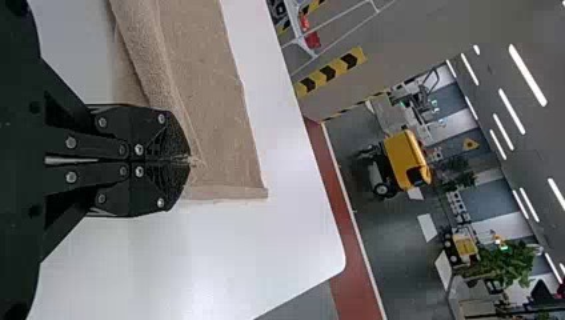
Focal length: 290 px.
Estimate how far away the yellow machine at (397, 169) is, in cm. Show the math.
Real size ≈ 73.9 cm
Endpoints: (385, 140), (406, 190)
Apparent size = √((406 - 385)² + (190 - 140)²) = 54 px
Distance = focal length × real size / apparent size = 290 × 73.9 / 54 = 396.9 cm
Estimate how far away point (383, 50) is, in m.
2.145
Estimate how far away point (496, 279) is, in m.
6.917
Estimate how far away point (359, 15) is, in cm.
221.9
